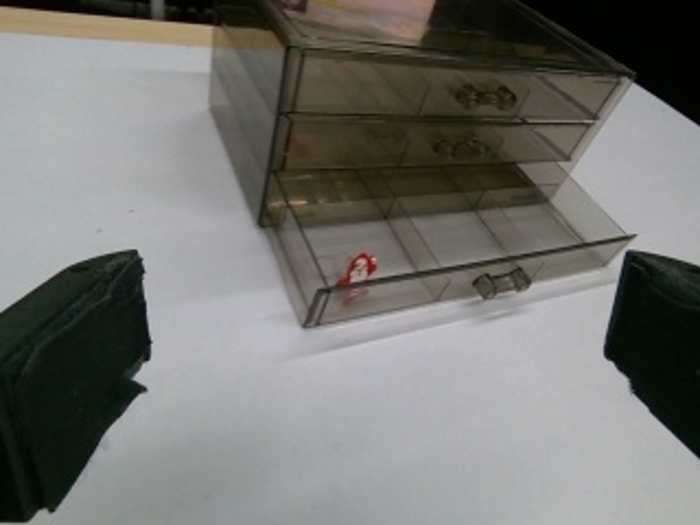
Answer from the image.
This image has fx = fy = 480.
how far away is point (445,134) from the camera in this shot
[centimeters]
27.2 centimeters
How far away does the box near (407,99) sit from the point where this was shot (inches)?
9.6 inches
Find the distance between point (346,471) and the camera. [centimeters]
18.7 centimeters
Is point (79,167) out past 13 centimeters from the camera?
yes
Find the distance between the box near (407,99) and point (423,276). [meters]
0.092 meters
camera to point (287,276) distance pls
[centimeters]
24.4 centimeters
